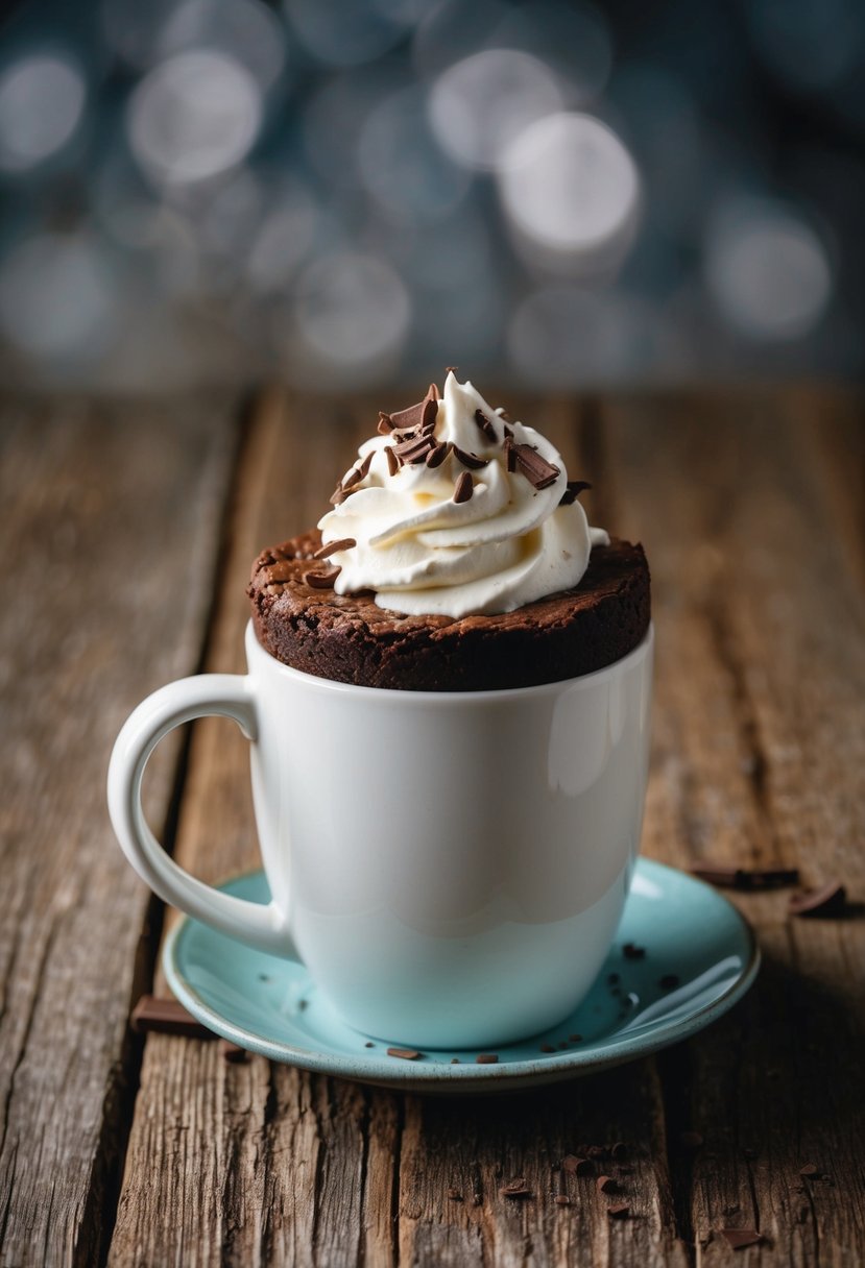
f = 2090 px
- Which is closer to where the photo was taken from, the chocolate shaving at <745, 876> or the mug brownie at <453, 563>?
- the mug brownie
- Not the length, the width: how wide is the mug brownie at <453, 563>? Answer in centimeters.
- 8.2cm
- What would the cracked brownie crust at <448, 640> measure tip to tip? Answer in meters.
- 0.080m
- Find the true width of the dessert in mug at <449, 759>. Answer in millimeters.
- 105mm
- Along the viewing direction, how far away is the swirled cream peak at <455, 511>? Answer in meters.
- 0.435m
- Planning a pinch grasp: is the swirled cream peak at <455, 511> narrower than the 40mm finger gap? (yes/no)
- no
